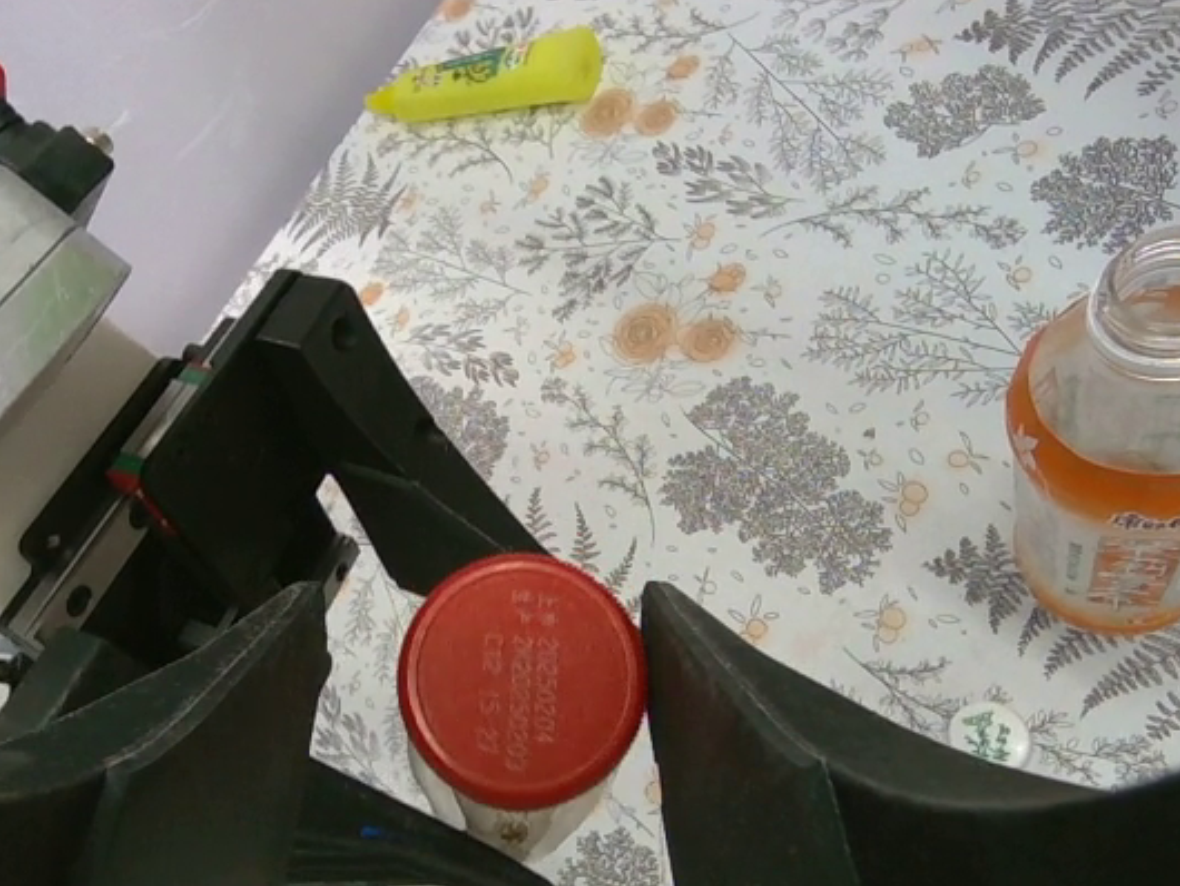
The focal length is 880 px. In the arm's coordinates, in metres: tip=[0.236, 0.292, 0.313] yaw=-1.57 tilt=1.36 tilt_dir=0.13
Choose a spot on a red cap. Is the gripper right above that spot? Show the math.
Red cap: pixel (524, 660)
Where the gripper would land: (480, 605)
Offset right in the image ≈ 0.011 m
Offset up in the image ≈ -0.012 m
Image right, in the arm's axes = (cos(yaw), sin(yaw)) = (cos(-1.57), sin(-1.57)) = (0.001, -1.000)
Image up, in the arm's axes = (-sin(yaw), cos(yaw)) = (1.000, 0.001)
Move = offset right × image right + offset up × image up = 0.011 × (0.001, -1.000) + (-0.012) × (1.000, 0.001) = (-0.012, -0.011) m
Target = tip + move = (0.236, 0.292) + (-0.012, -0.011) = (0.224, 0.281) m
Distance to move = √((-0.012)² + (-0.011)²) = 0.016 m
Lined up (within 0.02 m)? 0.016 < 0.02, so yes
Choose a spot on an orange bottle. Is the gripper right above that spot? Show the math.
Orange bottle: pixel (1103, 395)
Where the gripper would land: (480, 605)
Offset right in the image ≈ 0.108 m
Offset up in the image ≈ 0.062 m
Image right, in the arm's axes = (cos(yaw), sin(yaw)) = (cos(-1.57), sin(-1.57)) = (0.001, -1.000)
Image up, in the arm's axes = (-sin(yaw), cos(yaw)) = (1.000, 0.001)
Move = offset right × image right + offset up × image up = 0.108 × (0.001, -1.000) + 0.062 × (1.000, 0.001) = (0.062, -0.108) m
Target = tip + move = (0.236, 0.292) + (0.062, -0.108) = (0.298, 0.184) m
Distance to move = √(0.062² + (-0.108)²) = 0.125 m
Lined up (within 0.02 m)? 0.125 ≥ 0.02, so no
